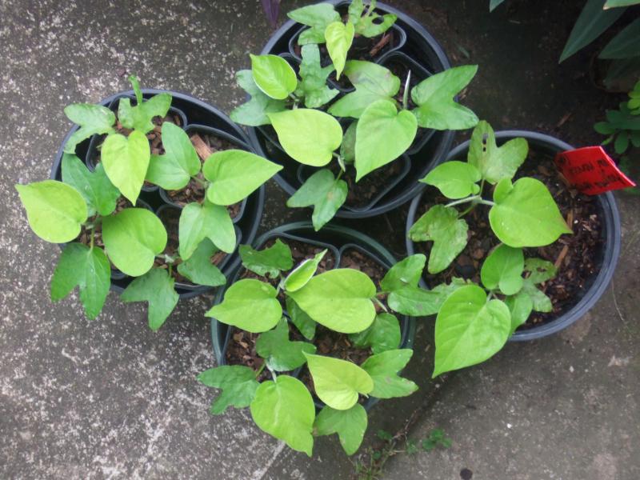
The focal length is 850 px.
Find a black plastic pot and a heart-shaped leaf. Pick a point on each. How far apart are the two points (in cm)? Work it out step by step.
Black plastic pot: at (154, 198), depth ~ 88.2 cm
Heart-shaped leaf: at (382, 136), depth ~ 76.7 cm
Offset across the image ~ 23.3 cm
Depth offset = 88.2 - 76.7 = 11.5 cm
Total distance = sqrt(offset across the image**2 + depth offset**2) = sqrt(23.3**2 + 11.5**2) = 26.0 cm
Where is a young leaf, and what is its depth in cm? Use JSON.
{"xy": [469, 329], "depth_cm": 78.8}
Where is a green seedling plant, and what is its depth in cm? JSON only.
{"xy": [134, 222], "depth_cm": 80.0}
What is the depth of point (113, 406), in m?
1.030
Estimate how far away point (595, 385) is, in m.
1.000
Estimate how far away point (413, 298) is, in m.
0.820
